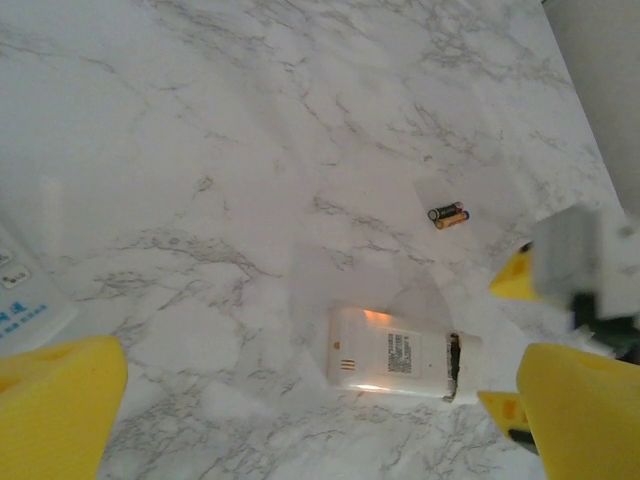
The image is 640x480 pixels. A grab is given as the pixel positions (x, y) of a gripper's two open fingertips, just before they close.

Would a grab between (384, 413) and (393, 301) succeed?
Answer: Yes

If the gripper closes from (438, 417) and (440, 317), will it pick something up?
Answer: Yes

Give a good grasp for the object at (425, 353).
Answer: [[406, 411], [408, 308]]

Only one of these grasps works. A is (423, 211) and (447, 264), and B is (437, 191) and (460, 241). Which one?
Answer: B

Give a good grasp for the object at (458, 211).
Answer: [[438, 197], [455, 237]]

